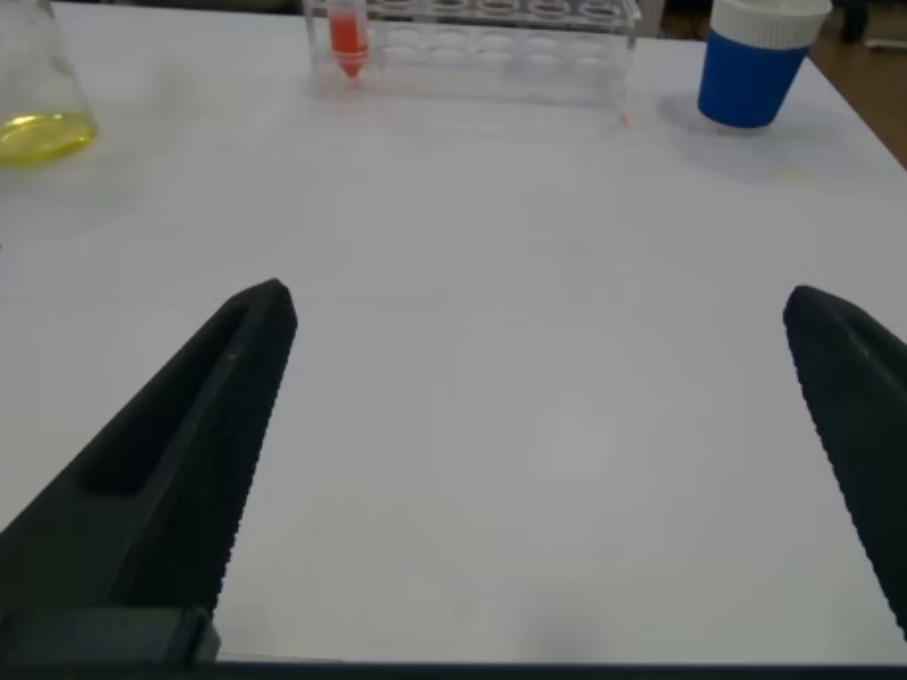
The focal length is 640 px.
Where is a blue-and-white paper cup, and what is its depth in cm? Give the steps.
Location: (769, 12)
Opposite edges: (706, 47), (802, 61)
Span in the image = √((802 − 706)² + (61 − 47)²) = 97 px
True span ≈ 6.5 cm
Distance from the camera = focal length × true span / span in the image = 640 × 6.5 / 97 = 42.9 cm
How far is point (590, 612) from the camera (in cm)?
22.7
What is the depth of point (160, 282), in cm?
33.6
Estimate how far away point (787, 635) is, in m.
0.224
